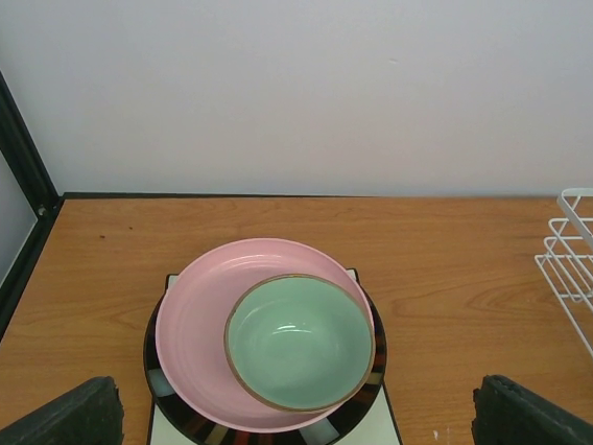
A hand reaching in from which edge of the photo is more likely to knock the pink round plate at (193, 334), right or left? left
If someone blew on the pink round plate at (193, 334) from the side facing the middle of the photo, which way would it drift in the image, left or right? left
